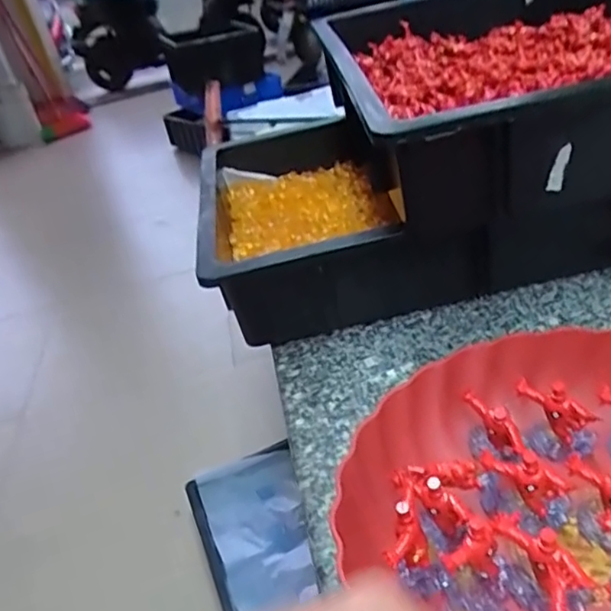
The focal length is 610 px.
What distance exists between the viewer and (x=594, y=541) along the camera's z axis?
32.9 centimetres

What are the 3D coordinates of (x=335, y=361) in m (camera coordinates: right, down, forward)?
(0.025, 0.046, 0.504)

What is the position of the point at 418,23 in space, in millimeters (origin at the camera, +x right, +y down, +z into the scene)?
(138, -342, 745)

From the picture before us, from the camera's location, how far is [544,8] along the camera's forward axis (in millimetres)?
739

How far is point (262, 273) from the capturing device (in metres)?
0.474

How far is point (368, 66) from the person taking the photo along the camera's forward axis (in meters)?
0.688

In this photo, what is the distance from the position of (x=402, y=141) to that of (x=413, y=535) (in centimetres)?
23.1

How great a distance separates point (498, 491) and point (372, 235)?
208mm

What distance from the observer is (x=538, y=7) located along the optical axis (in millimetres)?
741

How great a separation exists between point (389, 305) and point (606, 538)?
0.838 feet

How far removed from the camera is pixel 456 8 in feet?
2.467

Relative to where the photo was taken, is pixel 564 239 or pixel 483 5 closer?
pixel 564 239

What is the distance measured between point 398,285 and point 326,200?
0.769 ft

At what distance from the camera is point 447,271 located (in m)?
0.506

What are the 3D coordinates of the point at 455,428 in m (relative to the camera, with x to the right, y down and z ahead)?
(0.099, 0.081, 0.404)

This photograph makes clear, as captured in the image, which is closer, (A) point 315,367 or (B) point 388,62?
(A) point 315,367

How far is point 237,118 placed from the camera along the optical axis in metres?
1.089

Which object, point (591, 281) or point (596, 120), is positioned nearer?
point (596, 120)

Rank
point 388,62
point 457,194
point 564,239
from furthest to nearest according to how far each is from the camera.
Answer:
point 388,62 → point 564,239 → point 457,194

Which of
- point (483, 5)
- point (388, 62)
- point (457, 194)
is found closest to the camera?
point (457, 194)

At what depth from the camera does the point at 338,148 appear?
72.8 cm

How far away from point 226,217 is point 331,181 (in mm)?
145

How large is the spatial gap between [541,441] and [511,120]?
202 millimetres
